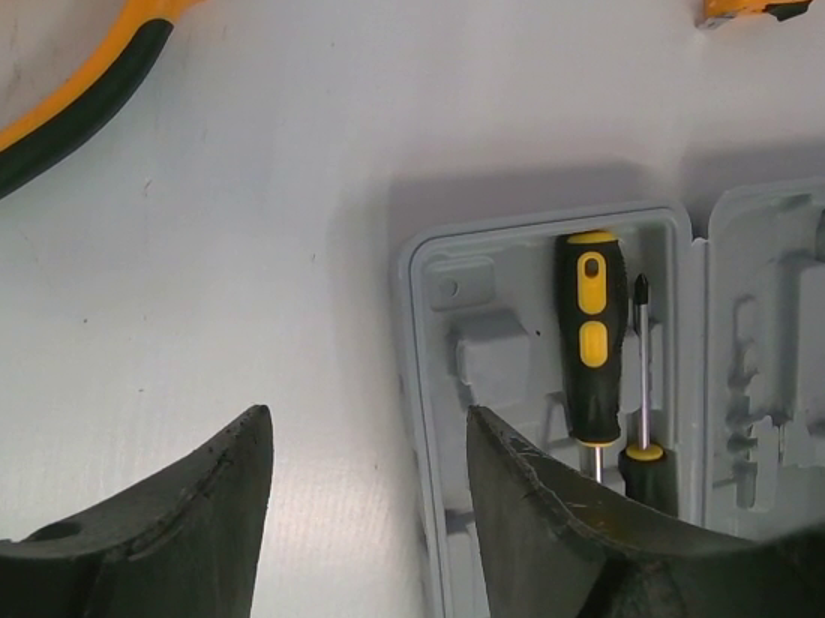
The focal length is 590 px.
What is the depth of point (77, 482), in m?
0.202
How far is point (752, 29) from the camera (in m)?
0.242
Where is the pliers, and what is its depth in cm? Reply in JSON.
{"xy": [69, 116], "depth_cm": 16.6}
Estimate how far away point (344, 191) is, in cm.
20.9
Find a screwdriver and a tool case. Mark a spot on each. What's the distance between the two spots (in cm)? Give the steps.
Screwdriver: at (590, 264), depth ≈ 21.4 cm
Tool case: at (750, 309), depth ≈ 26.1 cm
Gap in the image plane ≈ 9.1 cm
Depth gap = 26.1 - 21.4 = 4.7 cm
Total distance = √(gap in the image plane² + depth gap²) = √(9.1² + 4.7²) = 10.2 cm
